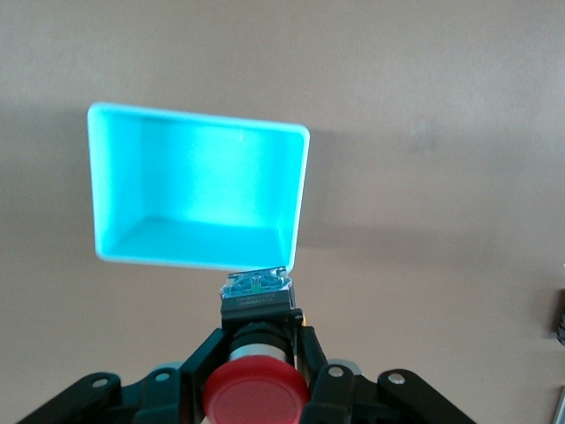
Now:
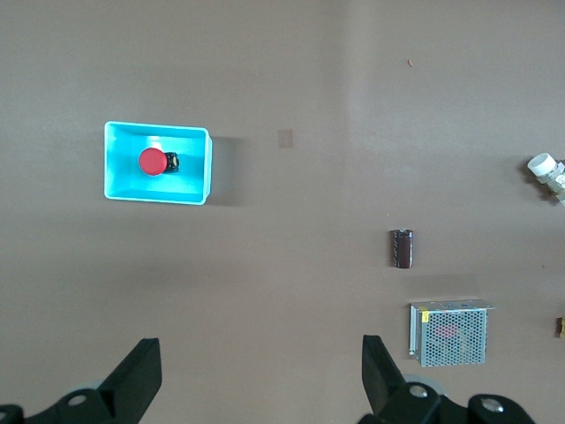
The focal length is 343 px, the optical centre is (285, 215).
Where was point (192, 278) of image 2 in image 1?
hidden
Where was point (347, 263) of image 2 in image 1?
[485, 333]
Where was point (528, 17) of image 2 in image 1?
out of view
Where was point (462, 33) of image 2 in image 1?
out of view
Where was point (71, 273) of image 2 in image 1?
[46, 346]
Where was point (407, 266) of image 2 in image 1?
out of view
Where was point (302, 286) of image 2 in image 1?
[412, 364]
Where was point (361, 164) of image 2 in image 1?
[541, 185]
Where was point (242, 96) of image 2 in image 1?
[352, 51]
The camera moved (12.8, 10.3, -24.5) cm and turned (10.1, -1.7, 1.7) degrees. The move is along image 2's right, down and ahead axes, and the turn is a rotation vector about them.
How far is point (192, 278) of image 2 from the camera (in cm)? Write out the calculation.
Same point in image 1: hidden, so can't triangulate
Depth ≈ 57.6 cm
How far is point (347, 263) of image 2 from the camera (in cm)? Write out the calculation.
Same point in image 1: (485, 333)
Lens distortion: small
Without the rotation = (485, 333) rotated by (-10.1, 1.7, -1.7) degrees = (521, 402)
Disparity in x = 521 − 347 = 174 px
Pixels from centre = 521 − 285 = 236 px
Depth = (focal length × move right − pixels from centre × move ahead) ÷ disparity = (343 × 12.8 − 236 × (-24.5)) ÷ 174 = (4390.4 − (-5782)) ÷ 174 = 10172.4 ÷ 174 = 58.5 cm
